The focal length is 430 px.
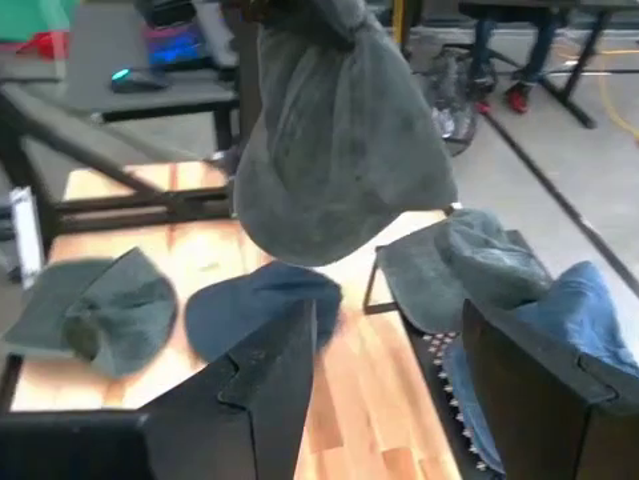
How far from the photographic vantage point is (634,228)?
2107mm

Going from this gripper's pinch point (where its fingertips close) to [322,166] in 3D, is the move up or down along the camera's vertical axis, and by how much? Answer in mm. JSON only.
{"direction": "up", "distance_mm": 68}

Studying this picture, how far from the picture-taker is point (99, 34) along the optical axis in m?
1.22

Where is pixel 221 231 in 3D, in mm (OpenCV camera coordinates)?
(-179, -16, 817)

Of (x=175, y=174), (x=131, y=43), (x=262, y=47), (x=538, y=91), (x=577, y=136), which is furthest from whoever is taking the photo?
(x=538, y=91)

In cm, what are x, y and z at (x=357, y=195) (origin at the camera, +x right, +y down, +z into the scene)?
(2.6, -2.9, 28.4)

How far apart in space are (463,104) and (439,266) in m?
2.08

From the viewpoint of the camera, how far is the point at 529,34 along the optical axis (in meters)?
3.53

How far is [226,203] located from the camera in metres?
0.84

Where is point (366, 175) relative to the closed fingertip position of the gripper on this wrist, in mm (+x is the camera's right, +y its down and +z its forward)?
(11, -59, 163)

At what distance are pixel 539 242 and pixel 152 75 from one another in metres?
1.81

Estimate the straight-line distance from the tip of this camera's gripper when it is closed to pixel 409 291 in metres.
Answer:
0.41

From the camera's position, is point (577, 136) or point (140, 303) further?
point (577, 136)

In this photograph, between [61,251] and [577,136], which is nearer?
[61,251]

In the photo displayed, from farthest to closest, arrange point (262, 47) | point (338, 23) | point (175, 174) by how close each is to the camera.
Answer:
point (175, 174) → point (262, 47) → point (338, 23)

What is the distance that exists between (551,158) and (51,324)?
2671mm

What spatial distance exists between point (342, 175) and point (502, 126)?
2.83 m

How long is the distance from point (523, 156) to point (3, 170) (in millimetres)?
2542

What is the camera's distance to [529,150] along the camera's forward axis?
8.395 feet

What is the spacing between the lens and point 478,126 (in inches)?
108.41

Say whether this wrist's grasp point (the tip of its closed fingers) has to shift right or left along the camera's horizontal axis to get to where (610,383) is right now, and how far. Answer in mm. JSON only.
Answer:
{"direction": "right", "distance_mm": 24}

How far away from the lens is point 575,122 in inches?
111.58

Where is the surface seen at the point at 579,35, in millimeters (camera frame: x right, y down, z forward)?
(2166, -1704, 3405)

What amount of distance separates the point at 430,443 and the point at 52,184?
2.683ft

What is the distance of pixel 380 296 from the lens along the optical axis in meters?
0.73

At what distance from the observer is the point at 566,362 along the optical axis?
0.223 ft

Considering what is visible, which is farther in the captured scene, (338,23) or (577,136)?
(577,136)
